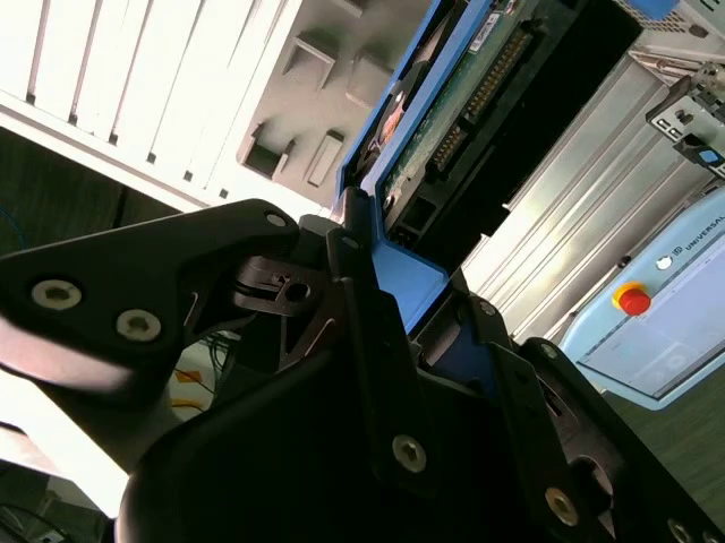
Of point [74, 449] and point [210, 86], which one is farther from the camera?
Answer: point [210, 86]
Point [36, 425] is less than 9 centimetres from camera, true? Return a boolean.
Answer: true
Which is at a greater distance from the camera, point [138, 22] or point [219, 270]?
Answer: point [138, 22]
